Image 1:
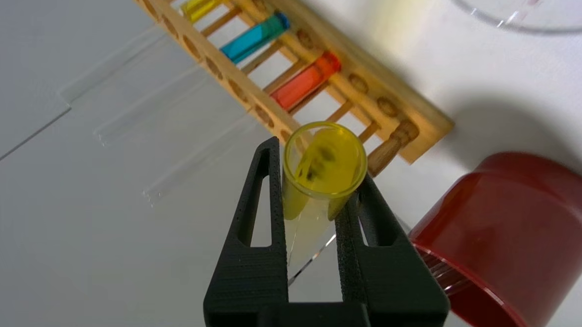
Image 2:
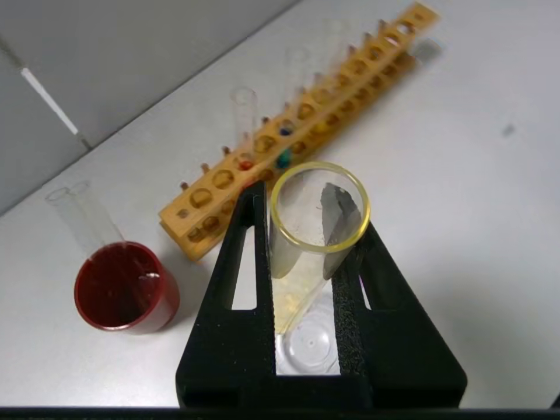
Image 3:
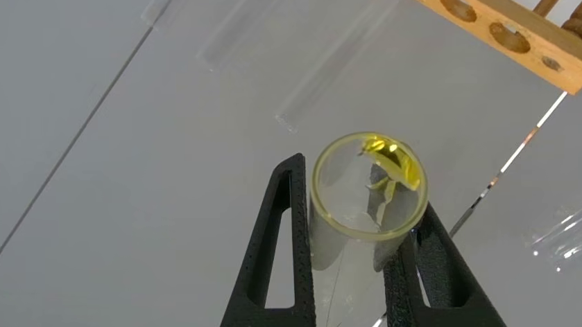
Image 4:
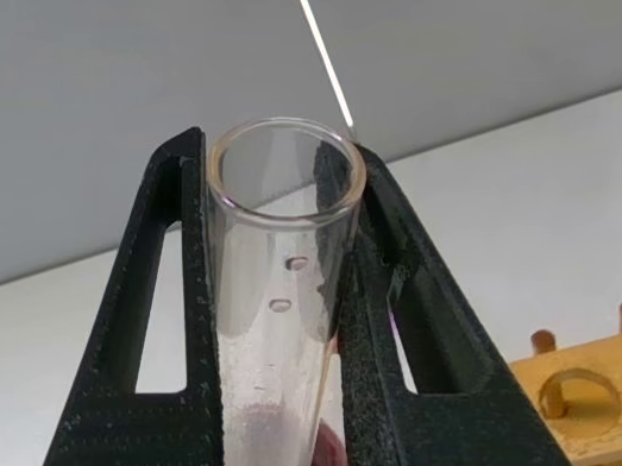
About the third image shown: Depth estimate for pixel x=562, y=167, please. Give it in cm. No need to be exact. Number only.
39
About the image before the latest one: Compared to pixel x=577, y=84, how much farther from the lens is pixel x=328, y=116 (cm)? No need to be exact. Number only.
24
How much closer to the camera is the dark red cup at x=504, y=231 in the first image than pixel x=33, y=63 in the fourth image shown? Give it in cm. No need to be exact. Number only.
20
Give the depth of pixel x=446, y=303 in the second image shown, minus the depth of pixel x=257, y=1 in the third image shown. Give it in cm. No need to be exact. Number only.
-7
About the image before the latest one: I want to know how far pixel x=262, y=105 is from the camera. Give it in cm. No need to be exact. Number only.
48
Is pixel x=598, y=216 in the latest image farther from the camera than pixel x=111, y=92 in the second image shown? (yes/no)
No
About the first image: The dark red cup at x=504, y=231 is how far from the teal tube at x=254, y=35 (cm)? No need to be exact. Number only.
22
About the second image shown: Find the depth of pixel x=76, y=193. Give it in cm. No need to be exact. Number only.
47
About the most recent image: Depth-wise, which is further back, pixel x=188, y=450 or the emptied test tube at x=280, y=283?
emptied test tube at x=280, y=283
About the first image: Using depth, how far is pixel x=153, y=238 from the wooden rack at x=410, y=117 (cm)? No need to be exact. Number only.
34
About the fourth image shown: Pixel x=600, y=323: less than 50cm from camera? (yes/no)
Yes
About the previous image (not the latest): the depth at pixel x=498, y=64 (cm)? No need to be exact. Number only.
41
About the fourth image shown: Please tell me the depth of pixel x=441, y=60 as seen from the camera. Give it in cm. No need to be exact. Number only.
40
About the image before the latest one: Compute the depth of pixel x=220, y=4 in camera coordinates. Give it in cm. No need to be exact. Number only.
50
